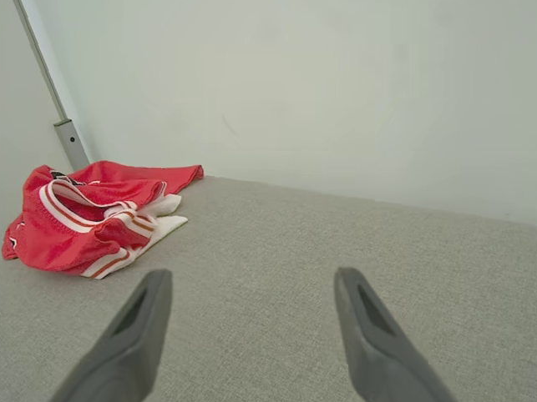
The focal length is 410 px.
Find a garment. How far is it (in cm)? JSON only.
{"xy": [80, 247], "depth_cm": 35.6}
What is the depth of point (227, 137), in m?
0.736
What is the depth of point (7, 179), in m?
0.926
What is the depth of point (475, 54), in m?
0.447
